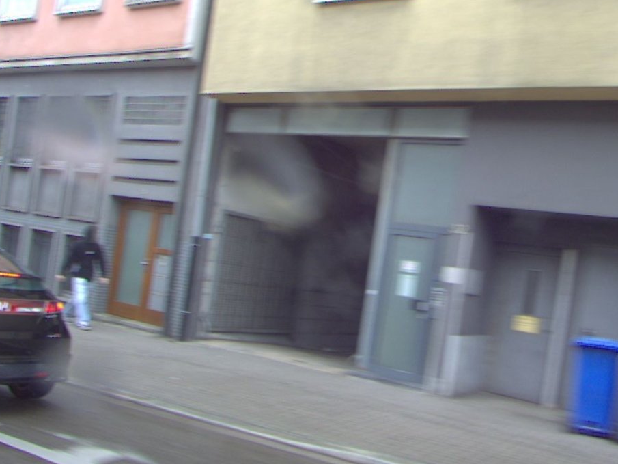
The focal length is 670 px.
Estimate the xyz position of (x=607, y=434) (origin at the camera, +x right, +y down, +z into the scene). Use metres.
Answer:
(3.28, 2.14, 6.88)

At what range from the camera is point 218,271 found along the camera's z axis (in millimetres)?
12428

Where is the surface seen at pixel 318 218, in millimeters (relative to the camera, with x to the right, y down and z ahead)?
(236, -268, 14373)

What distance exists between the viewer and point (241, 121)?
40.0 feet

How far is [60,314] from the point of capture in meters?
6.34

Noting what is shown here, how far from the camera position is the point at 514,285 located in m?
9.38

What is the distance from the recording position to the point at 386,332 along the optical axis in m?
9.87

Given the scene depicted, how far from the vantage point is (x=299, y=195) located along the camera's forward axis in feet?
45.4

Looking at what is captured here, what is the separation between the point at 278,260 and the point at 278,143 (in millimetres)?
2166

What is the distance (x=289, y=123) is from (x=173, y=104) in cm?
271

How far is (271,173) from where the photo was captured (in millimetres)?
13220

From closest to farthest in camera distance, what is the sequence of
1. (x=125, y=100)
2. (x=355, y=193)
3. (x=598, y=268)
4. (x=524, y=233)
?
(x=598, y=268)
(x=524, y=233)
(x=125, y=100)
(x=355, y=193)

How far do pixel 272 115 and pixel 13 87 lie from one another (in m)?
7.90

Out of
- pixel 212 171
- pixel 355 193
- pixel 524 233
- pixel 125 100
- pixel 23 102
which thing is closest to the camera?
pixel 524 233

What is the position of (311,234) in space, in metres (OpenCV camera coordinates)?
(0.10, 0.07, 14.26)

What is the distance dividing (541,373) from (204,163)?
22.1ft

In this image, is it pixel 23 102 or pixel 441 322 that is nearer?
pixel 441 322

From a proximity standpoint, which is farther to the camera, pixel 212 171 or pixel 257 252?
pixel 257 252

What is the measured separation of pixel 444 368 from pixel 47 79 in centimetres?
1130

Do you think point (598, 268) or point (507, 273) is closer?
point (598, 268)

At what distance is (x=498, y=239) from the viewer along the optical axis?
369 inches

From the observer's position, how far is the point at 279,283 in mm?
13643

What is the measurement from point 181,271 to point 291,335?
277cm
